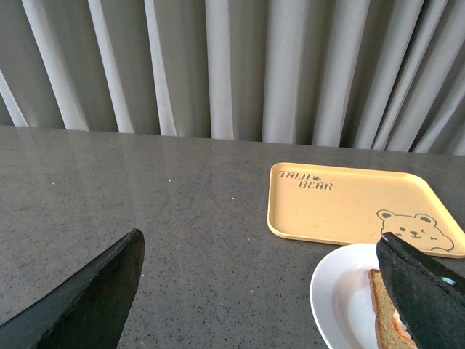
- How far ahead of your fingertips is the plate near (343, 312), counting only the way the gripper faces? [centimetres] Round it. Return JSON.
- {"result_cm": 13}
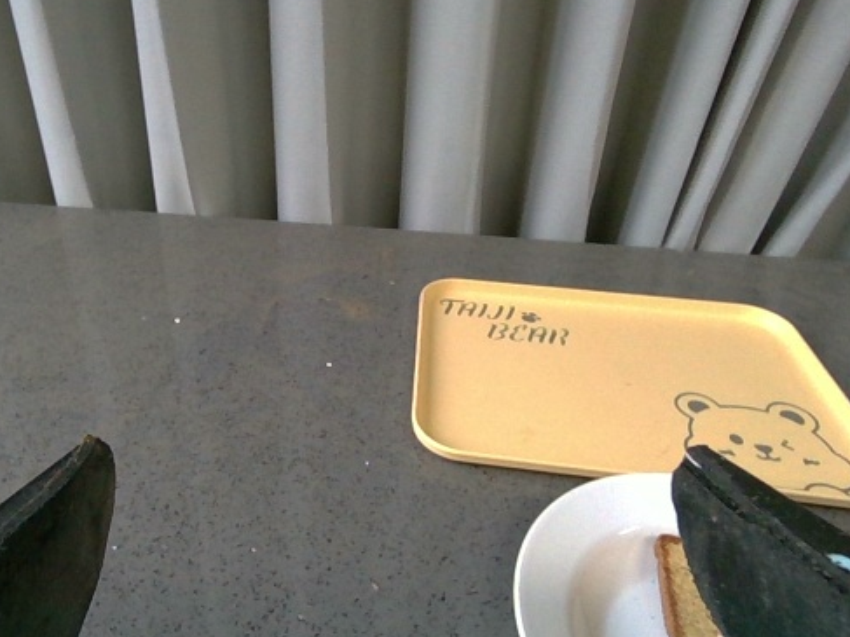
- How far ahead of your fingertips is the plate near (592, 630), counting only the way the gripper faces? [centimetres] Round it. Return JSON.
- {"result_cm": 14}
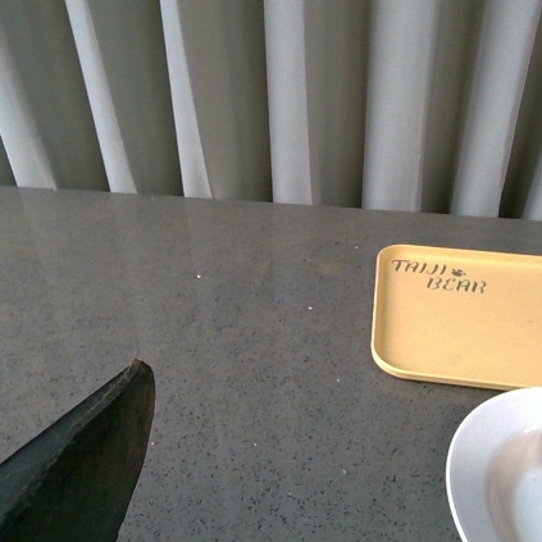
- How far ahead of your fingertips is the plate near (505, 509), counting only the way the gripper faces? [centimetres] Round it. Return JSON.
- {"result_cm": 13}
